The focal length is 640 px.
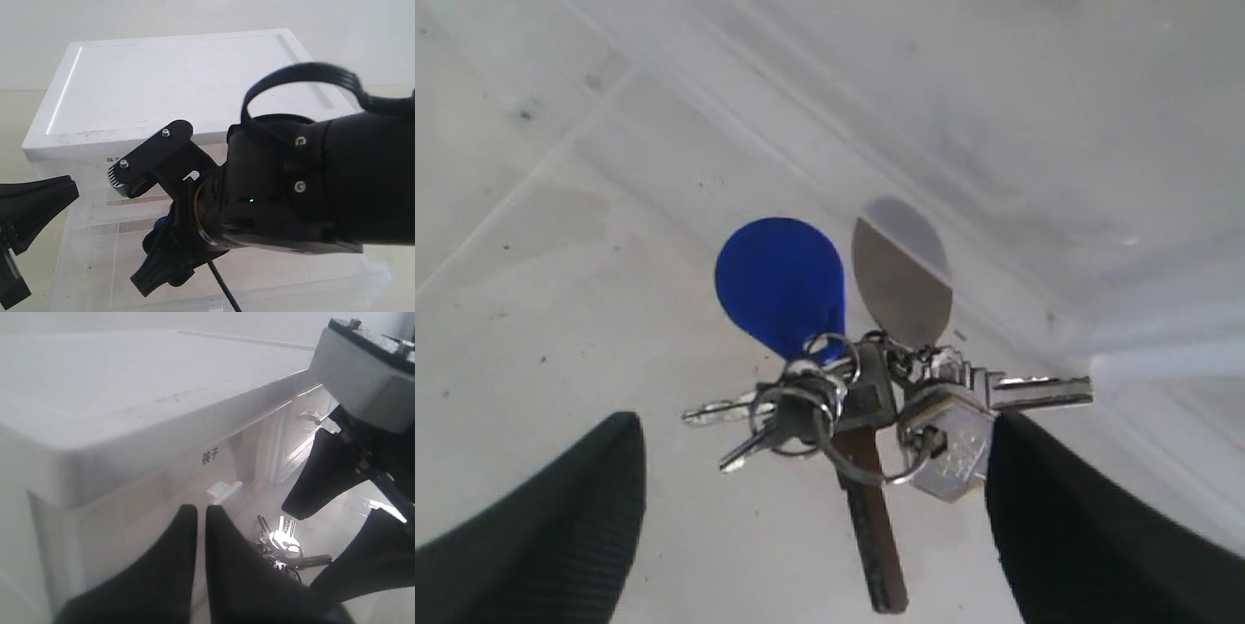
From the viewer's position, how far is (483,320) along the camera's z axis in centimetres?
23.0

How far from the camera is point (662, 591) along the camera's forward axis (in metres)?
0.221

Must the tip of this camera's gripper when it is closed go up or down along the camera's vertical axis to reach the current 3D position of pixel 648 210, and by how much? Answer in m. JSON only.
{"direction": "up", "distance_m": 0.059}

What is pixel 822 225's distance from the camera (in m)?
0.250

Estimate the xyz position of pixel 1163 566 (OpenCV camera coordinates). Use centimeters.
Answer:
(3.7, 3.1, 7.1)

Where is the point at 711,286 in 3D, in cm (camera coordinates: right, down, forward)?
(-4.5, 0.1, 24.4)

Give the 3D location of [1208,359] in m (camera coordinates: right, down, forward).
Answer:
(0.157, 0.032, 0.267)

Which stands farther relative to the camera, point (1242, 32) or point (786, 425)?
point (1242, 32)

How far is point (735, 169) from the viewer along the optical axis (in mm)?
253

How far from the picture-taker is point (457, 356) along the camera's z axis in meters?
0.227

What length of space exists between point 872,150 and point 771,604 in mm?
176

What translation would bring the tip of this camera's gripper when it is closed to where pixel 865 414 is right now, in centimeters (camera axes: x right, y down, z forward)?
(1.0, 0.0, 3.6)

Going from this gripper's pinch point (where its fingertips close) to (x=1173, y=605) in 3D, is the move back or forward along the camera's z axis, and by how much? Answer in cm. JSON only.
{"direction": "back", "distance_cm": 5.6}

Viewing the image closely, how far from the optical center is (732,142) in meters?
0.255

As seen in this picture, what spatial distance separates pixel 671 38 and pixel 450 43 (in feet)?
0.276

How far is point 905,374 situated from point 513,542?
0.354 ft

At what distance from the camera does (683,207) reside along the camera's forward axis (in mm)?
249

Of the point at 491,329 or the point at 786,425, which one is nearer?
the point at 786,425

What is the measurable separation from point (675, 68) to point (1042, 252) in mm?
169

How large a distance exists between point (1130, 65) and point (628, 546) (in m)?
0.259

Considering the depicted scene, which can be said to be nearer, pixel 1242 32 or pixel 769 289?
pixel 769 289

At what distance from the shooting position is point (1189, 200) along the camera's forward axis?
272mm

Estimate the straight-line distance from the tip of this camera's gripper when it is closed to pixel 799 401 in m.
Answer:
0.027

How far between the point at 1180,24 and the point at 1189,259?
0.095 m

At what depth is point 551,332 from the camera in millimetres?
233
